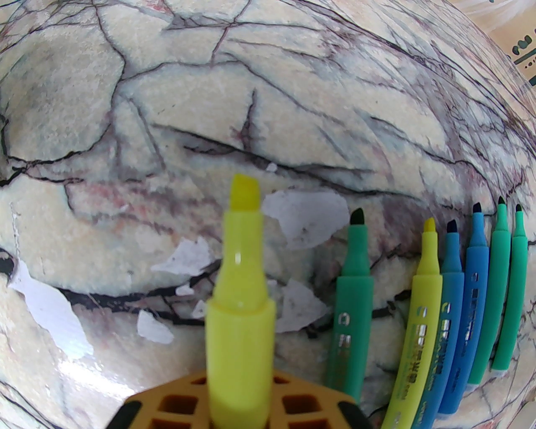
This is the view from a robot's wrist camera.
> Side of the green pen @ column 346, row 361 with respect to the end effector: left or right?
right
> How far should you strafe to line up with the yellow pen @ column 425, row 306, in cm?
7.5 to the right
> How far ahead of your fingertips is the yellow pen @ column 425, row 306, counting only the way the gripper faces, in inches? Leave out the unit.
0.4
